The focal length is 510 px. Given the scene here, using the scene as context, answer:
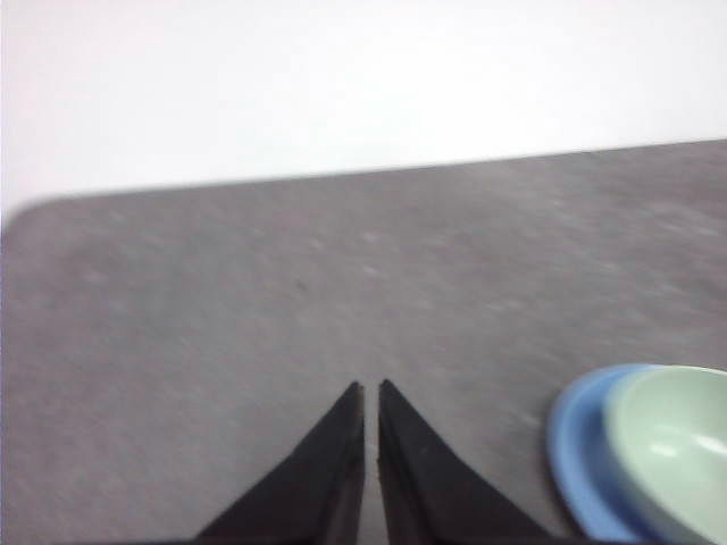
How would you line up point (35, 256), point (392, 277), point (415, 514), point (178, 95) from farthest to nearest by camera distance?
point (178, 95) > point (35, 256) > point (392, 277) > point (415, 514)

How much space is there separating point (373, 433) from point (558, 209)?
0.436 m

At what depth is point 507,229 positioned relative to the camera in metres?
0.632

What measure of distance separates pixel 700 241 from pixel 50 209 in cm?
81.1

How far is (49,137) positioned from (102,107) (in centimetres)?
8.0

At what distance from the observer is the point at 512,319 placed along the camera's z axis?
19.16 inches

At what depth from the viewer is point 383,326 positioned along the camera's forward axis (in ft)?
1.570

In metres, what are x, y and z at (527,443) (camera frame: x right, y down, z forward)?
(0.111, 0.122, 0.370)

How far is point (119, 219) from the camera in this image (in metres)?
0.654

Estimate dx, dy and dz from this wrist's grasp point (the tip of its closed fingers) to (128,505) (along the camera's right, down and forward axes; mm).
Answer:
(-155, 118, 206)

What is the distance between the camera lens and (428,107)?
0.747m

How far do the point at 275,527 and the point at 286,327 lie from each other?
41.4 cm

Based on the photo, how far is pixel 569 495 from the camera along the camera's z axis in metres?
0.321

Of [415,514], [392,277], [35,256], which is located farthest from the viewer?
[35,256]

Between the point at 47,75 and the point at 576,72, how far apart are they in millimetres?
710

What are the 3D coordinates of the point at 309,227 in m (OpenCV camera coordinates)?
(-0.078, -0.057, 0.638)

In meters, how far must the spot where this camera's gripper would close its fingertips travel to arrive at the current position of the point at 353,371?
0.311

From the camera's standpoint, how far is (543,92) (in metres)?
0.776

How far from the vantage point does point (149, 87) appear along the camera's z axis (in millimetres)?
649

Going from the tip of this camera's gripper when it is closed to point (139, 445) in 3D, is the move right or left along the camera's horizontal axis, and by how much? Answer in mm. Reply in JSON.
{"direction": "left", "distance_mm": 166}

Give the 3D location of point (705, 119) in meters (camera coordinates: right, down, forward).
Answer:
(0.564, -0.260, 0.874)

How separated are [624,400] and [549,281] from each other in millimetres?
215

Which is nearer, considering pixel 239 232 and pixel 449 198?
pixel 239 232

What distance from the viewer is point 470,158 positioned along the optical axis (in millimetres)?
810

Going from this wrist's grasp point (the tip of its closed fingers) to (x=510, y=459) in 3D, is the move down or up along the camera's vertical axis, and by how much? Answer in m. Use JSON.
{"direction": "down", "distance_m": 0.099}

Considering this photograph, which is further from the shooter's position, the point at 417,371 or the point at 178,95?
the point at 178,95
